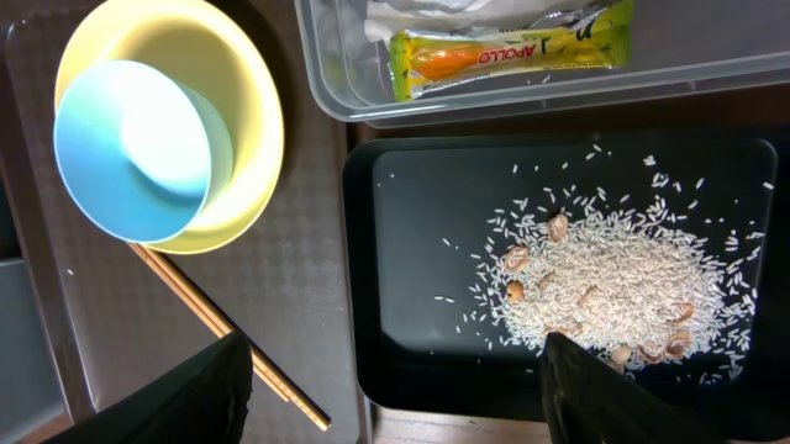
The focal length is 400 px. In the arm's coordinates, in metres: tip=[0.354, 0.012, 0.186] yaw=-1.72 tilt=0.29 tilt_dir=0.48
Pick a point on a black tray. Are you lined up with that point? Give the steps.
Black tray: pixel (426, 185)
Going straight down, the gripper lands at: (440, 217)
Offset right in the picture ≈ -0.010 m
Offset up in the picture ≈ 0.023 m
Picture right, in the arm's axes = (cos(yaw), sin(yaw)) = (cos(-1.72), sin(-1.72)) = (-0.149, -0.989)
Picture up, in the arm's axes = (-sin(yaw), cos(yaw)) = (0.989, -0.149)
Move = offset right × picture right + offset up × picture up = -0.010 × (-0.149, -0.989) + 0.023 × (0.989, -0.149) = (0.024, 0.006) m
New position = tip + move = (0.354, 0.012) + (0.024, 0.006) = (0.378, 0.018) m
Length of the move = √(0.024² + 0.006²) = 0.025 m
Lined up (within 0.02 m)? 0.025 ≥ 0.02, so no
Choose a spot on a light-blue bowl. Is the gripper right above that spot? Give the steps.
Light-blue bowl: pixel (143, 149)
Going straight down, the gripper lands at: (440, 217)
Offset right in the picture ≈ -0.230 m
Offset up in the picture ≈ 0.046 m
Picture right, in the arm's axes = (cos(yaw), sin(yaw)) = (cos(-1.72), sin(-1.72)) = (-0.149, -0.989)
Picture up, in the arm's axes = (-sin(yaw), cos(yaw)) = (0.989, -0.149)
Move = offset right × picture right + offset up × picture up = -0.230 × (-0.149, -0.989) + 0.046 × (0.989, -0.149) = (0.080, 0.221) m
New position = tip + move = (0.354, 0.012) + (0.080, 0.221) = (0.434, 0.233) m
Length of the move = √(0.080² + 0.221²) = 0.235 m
Lined up (within 0.02 m)? 0.235 ≥ 0.02, so no
